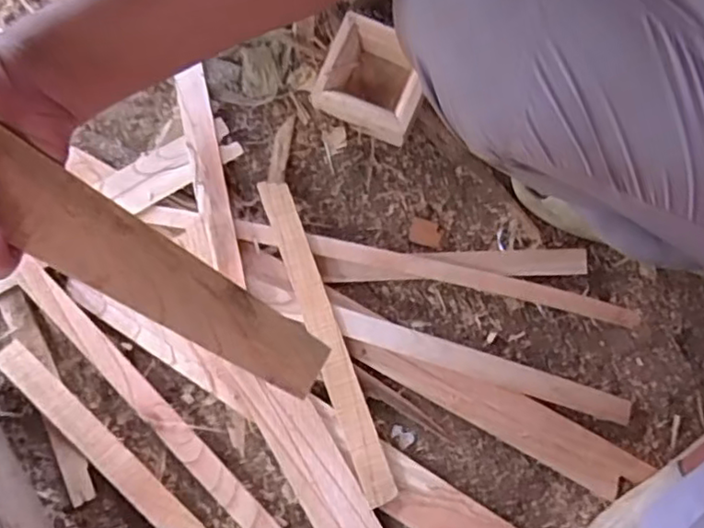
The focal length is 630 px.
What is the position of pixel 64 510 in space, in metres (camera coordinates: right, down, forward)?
(-0.287, 0.247, 0.650)

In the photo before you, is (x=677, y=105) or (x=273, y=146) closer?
(x=677, y=105)

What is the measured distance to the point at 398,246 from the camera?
738 millimetres

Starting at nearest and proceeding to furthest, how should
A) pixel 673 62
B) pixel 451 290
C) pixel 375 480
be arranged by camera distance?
pixel 673 62, pixel 375 480, pixel 451 290

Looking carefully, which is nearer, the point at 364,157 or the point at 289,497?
the point at 289,497

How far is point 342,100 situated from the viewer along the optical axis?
0.72 metres

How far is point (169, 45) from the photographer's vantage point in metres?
0.41

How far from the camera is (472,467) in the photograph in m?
0.67

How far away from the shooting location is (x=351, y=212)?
0.75m

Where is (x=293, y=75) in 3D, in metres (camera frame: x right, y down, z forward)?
(-0.070, -0.225, 0.759)

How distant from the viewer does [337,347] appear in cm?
68.6

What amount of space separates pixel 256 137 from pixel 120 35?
0.37m

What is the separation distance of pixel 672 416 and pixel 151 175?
642 millimetres

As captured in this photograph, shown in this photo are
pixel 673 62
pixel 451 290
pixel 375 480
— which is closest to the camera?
pixel 673 62

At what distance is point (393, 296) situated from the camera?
2.394 ft

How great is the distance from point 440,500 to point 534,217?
33.9 cm

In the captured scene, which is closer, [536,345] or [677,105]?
[677,105]

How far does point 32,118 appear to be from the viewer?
0.39 m

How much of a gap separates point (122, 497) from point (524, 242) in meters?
0.52

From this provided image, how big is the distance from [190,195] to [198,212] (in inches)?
0.91

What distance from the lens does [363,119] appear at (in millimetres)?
725

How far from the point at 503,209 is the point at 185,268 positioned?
41.4 centimetres

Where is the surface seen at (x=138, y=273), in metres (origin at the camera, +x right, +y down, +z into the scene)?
(-0.149, 0.007, 0.450)
